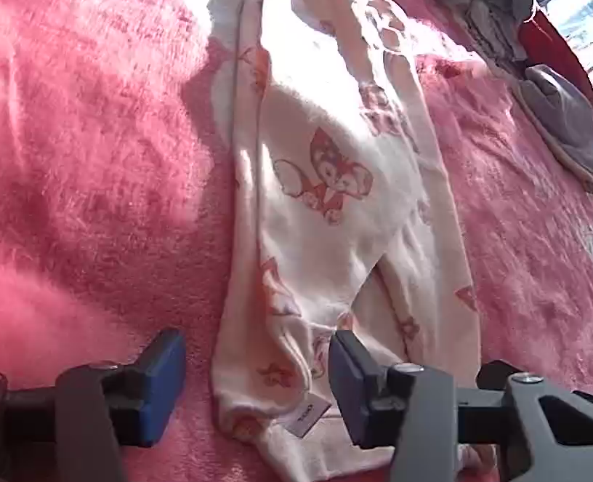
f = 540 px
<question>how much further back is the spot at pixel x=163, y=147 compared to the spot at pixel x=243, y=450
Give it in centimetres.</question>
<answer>3.7 cm, approximately.</answer>
